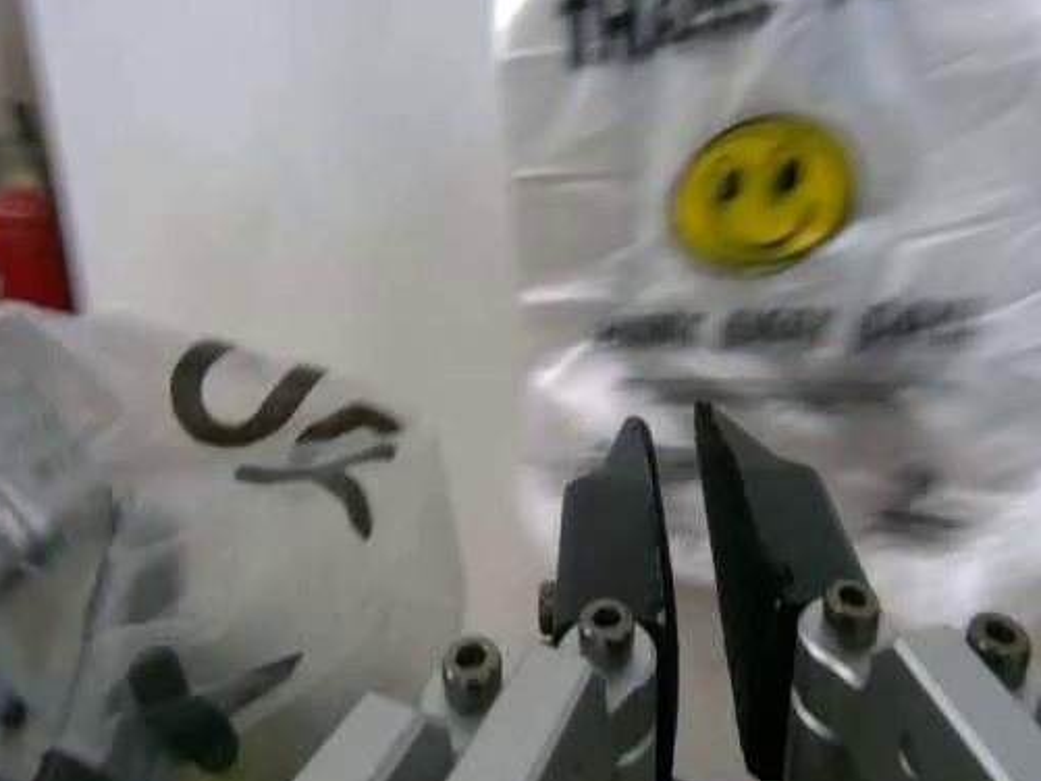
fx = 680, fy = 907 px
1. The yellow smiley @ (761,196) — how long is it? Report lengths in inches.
4.0 inches
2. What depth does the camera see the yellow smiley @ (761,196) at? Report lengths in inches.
14.9 inches
